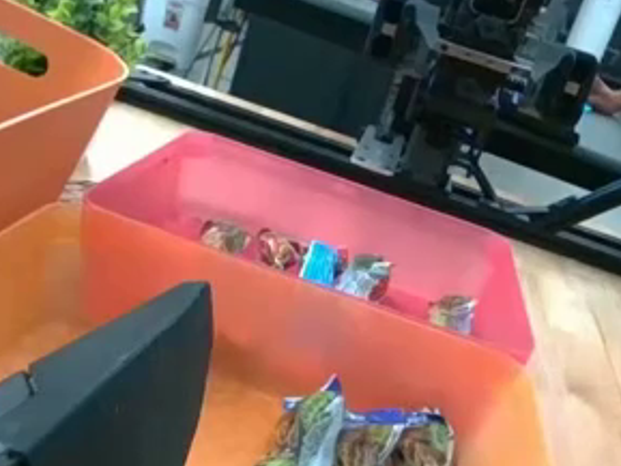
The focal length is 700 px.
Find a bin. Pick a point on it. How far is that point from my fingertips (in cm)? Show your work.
Where the fingertips would meet: at (425, 313), depth: about 11.0 cm
Bin: at (209, 177), depth: about 53.7 cm
Forward = object depth - fingertip depth = 53.7 - 11.0 = 42.7 cm
Right of the fingertips: about -12.7 cm
Down from the fingertips: about -3.0 cm
Distance = sqrt(forward^2 + right^2 + down^2) = sqrt(42.7^2 + (-12.7)^2 + (-3.0)^2) = 44.6 cm
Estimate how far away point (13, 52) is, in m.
0.48
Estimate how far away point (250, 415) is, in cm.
36.0
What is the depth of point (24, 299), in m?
0.34
